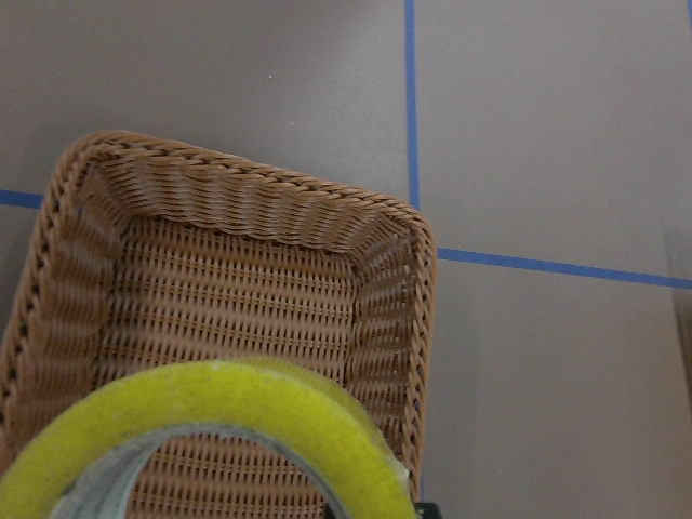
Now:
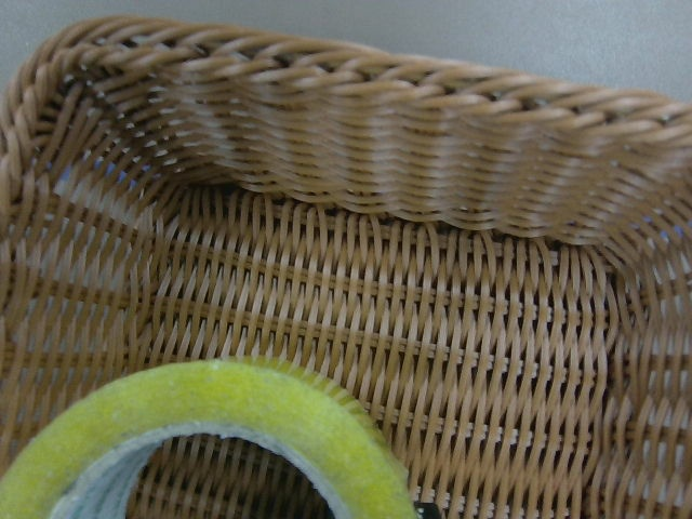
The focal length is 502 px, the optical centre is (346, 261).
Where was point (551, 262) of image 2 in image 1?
[327, 261]
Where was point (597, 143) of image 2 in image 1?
[340, 205]
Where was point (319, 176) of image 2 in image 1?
[211, 214]
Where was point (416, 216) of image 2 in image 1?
[262, 236]
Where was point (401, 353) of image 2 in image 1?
[254, 306]
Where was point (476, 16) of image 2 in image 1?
[290, 137]
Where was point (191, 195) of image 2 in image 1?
[136, 221]
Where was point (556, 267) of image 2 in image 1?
[329, 263]
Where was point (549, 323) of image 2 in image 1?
[326, 291]
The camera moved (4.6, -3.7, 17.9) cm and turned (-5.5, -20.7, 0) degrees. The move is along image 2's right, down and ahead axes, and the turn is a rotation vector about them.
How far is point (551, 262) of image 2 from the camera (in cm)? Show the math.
Match in image 1: (327, 261)
Lens distortion: small
Corrected for the turn = (327, 261) rotated by (5.5, 20.7, 0) degrees = (515, 211)
Disparity in y = 211 − 262 = -51 px
Pixels from centre = 211 − 261 = -50 px
Depth = (focal length × move down − pixels from centre × move ahead) / disparity = (502 × (-3.7) − (-50) × 17.9) / (-51) = (-1857.4 − (-895)) / (-51) = -962.4 / (-51) = 18.9 cm
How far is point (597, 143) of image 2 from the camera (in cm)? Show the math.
Match in image 1: (340, 205)
Lens distortion: small
Corrected for the turn = (340, 205) rotated by (5.5, 20.7, 0) degrees = (530, 150)
Disparity in x = 530 − 597 = -67 px
Pixels from centre = 530 − 346 = 184 px
Depth = (focal length × move right − pixels from centre × move ahead) / disparity = (502 × 4.6 − 184 × 17.9) / (-67) = (2309.2 − 3293.6) / (-67) = -984.4 / (-67) = 14.7 cm
